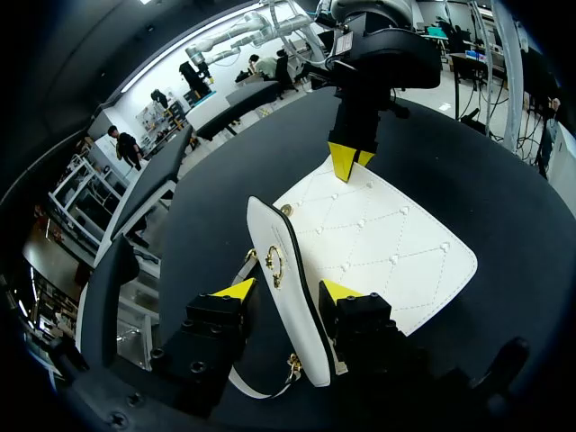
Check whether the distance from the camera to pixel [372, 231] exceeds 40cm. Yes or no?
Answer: No.
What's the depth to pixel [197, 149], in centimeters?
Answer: Somewhere near 391.7cm.
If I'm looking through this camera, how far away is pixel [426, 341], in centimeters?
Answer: I'd estimate 11.0cm.
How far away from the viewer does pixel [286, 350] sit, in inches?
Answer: Close to 6.4in.
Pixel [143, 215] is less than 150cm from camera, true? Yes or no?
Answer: Yes.
